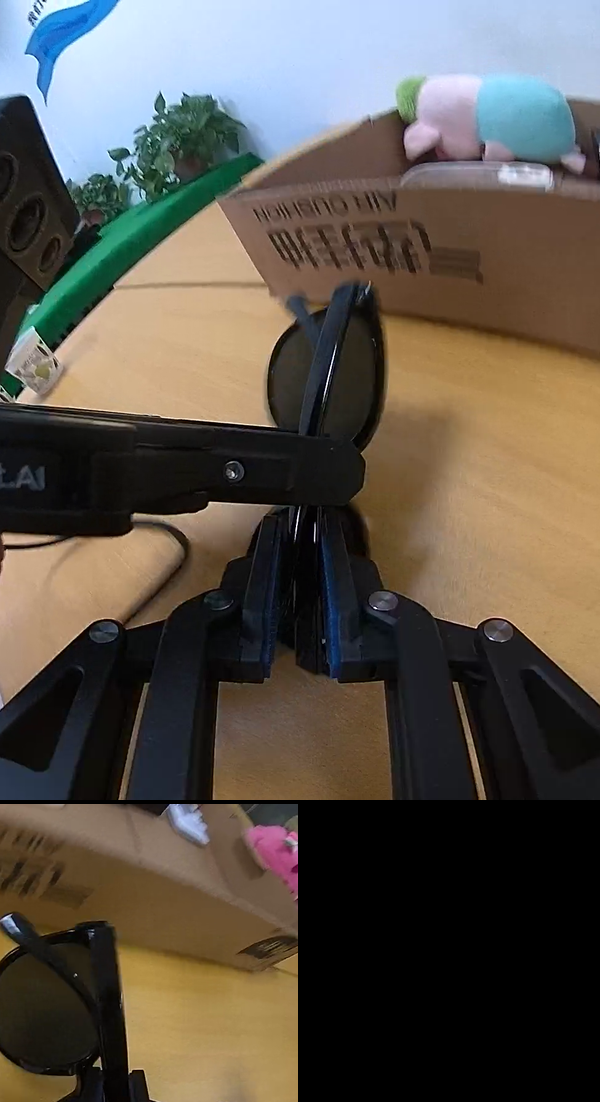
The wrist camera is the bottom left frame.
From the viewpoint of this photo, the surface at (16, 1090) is 138 millimeters away.
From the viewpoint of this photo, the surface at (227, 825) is 457 millimeters away.
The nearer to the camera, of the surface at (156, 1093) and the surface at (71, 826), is the surface at (156, 1093).
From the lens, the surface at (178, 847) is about 401 millimeters away.
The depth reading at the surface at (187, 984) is 272 millimeters.
